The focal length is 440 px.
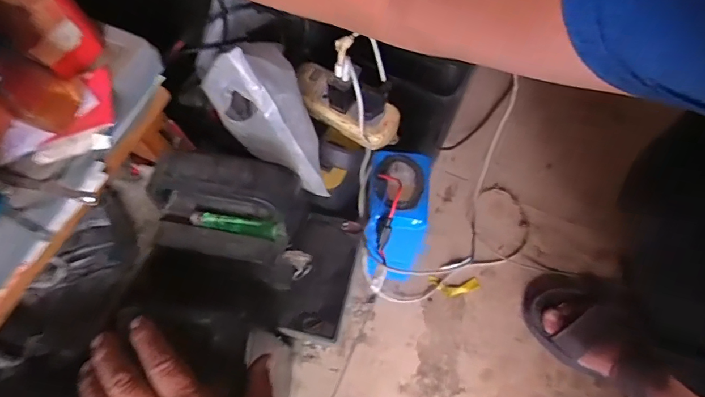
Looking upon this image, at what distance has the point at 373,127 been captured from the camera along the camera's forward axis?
19.91 inches

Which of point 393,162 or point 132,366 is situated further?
point 393,162

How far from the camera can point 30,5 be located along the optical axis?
0.309 metres

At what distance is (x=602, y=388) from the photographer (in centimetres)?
66.1

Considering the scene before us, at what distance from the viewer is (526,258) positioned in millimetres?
754

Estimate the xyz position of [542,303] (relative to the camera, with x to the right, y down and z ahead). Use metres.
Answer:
(0.296, 0.163, 0.680)

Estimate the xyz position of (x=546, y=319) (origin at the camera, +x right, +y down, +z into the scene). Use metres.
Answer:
(0.299, 0.186, 0.673)

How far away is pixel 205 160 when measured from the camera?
377 mm

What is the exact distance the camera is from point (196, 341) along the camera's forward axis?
0.326 m

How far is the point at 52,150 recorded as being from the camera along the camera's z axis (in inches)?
13.39

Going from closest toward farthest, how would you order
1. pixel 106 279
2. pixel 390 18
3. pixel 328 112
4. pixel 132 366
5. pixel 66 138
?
1. pixel 390 18
2. pixel 132 366
3. pixel 66 138
4. pixel 106 279
5. pixel 328 112

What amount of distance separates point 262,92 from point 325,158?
153 mm

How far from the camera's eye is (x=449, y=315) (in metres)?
0.703

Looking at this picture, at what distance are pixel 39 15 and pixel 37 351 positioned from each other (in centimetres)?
31.1

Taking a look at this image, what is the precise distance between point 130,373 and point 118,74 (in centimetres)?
23.7

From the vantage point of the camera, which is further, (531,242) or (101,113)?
(531,242)

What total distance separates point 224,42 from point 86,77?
0.192 m

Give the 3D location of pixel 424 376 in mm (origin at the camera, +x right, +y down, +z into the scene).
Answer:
(110, 271, 666)

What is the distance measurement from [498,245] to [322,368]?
354mm

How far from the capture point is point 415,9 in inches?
9.72

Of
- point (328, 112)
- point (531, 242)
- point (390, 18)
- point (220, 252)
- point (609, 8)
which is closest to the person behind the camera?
point (609, 8)

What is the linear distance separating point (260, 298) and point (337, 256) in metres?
0.103

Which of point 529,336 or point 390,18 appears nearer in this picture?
point 390,18
